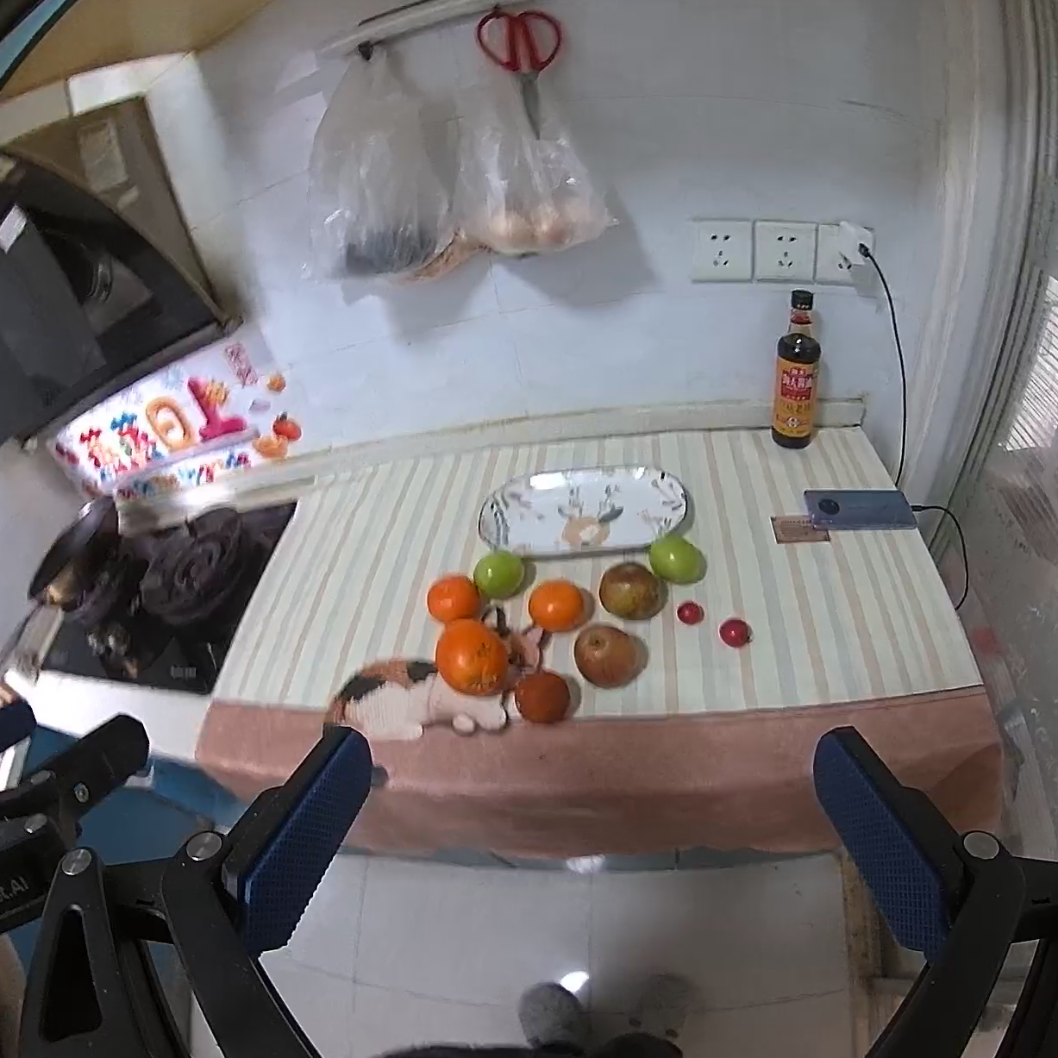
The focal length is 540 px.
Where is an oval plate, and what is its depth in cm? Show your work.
Position in the image: (510, 502)
Edges: (479, 521), (692, 503)
Apparent span = sqrt((692 - 479)^2 + (521 - 503)^2) = 214 px
Physical span ≈ 28.6 cm
Depth = focal length * physical span / apparent span = 540 * 28.6 / 214 = 72.2 cm
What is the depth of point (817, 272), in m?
0.601
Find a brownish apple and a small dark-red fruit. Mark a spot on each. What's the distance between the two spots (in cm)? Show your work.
Brownish apple: at (610, 654), depth ≈ 52.1 cm
Small dark-red fruit: at (542, 698), depth ≈ 50.9 cm
Gap across the image ≈ 7.7 cm
Depth gap = 52.1 - 50.9 = 1.2 cm
Straight-line distance = sqrt(gap across the image^2 + depth gap^2) = sqrt(7.7^2 + 1.2^2) = 7.8 cm
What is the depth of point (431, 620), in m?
0.645
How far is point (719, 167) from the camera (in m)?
0.504
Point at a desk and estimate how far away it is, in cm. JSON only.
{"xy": [812, 674], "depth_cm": 53.0}
